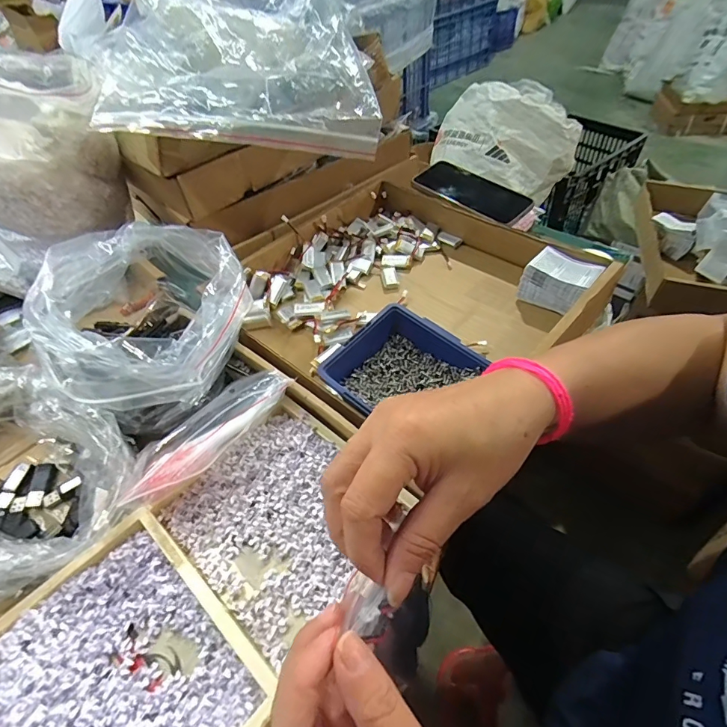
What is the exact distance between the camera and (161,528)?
35.9 cm

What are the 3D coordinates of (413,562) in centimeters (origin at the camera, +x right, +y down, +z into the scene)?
(2.3, 9.0, 19.5)

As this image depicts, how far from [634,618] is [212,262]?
59.0 cm

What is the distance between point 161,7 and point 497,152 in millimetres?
947

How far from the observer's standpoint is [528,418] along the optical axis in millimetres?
205

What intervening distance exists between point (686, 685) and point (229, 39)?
67.0 centimetres

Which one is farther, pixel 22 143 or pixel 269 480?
pixel 22 143

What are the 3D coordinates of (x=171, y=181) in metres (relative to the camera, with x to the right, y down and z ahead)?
(-0.224, -0.213, 0.506)

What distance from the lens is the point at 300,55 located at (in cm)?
51.4

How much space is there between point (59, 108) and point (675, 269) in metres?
0.93

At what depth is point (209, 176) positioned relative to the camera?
0.52 meters

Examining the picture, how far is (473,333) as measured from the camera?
1.702 ft

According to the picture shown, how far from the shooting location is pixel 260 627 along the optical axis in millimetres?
317

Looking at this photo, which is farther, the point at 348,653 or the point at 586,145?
the point at 586,145

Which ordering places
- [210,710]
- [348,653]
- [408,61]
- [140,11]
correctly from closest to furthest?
[348,653]
[210,710]
[140,11]
[408,61]

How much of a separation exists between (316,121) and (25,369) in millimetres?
373

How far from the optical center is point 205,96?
1.499 feet

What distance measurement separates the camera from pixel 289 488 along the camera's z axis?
38.2 cm

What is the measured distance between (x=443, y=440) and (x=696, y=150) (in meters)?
2.75

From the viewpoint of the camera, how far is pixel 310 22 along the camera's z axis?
0.50 m

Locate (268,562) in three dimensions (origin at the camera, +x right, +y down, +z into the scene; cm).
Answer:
(-7.7, 16.1, 35.1)

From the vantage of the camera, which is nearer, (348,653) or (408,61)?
(348,653)

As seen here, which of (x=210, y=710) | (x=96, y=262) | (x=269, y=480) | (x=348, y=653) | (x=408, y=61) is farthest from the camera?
(x=408, y=61)
